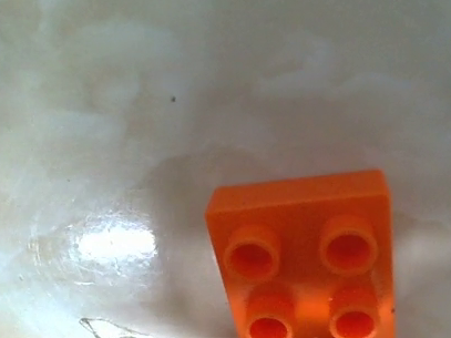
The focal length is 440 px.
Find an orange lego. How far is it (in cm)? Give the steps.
Location: (303, 244)
Endpoints: (236, 322), (392, 304)
Size in pixels = √((392 - 236)² + (322 - 304)²) = 157 px
Real size ≈ 3.0 cm
Depth = focal length · real size / size in pixels = 440 · 3.0 / 157 = 8.4 cm
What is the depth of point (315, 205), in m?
0.073
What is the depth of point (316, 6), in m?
0.065
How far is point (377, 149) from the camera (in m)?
0.077
